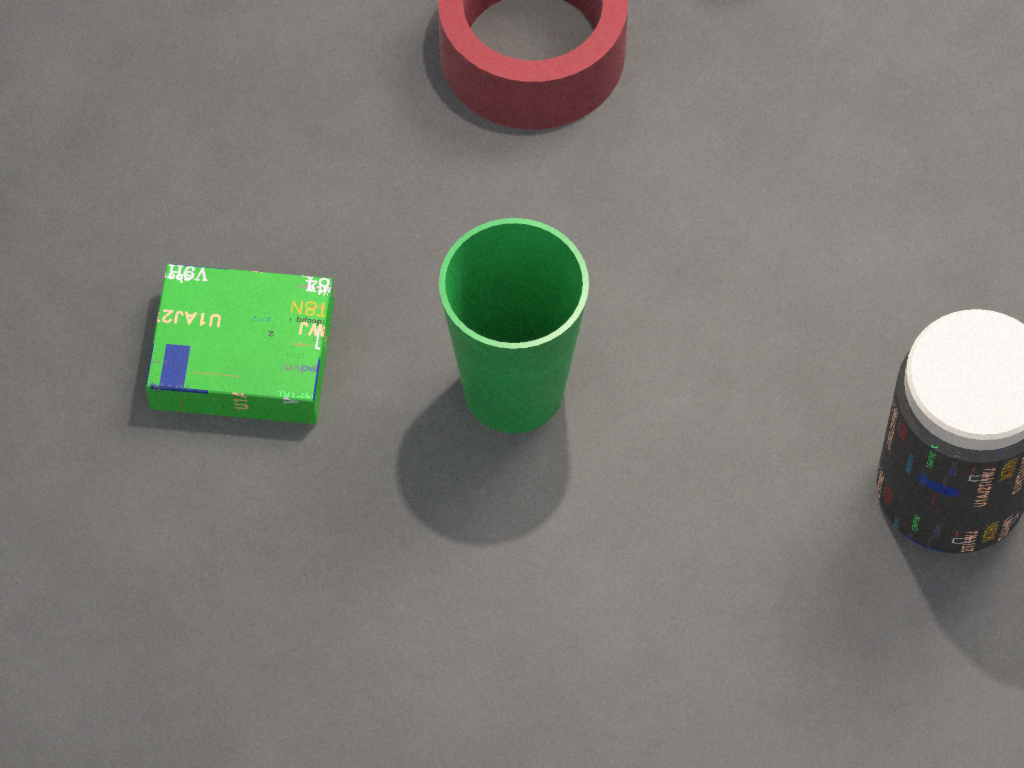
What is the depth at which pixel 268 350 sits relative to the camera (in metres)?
1.75

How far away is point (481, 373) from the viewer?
169.8 centimetres

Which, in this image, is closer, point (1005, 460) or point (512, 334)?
point (1005, 460)

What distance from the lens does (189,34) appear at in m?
1.88

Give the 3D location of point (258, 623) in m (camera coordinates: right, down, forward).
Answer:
(-0.129, 0.121, 1.712)

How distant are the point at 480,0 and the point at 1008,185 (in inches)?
12.14

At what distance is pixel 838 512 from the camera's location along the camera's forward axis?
174.0 cm

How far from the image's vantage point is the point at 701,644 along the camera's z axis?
1706 mm

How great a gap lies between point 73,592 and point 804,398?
1.290 ft

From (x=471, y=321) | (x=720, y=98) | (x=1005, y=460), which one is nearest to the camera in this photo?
(x=1005, y=460)

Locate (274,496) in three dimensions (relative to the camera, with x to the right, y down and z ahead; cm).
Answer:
(-12.3, 5.8, 174.5)

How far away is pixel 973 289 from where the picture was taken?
1802 mm

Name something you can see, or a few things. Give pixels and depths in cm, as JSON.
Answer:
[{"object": "cup", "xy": [514, 304], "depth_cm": 174.9}, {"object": "jar", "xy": [957, 434], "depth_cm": 161.8}]

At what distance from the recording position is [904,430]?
64.95 inches

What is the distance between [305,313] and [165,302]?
74 mm

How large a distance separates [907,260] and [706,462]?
0.16 metres

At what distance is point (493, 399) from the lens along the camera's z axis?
172.3 centimetres

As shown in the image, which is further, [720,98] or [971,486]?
[720,98]
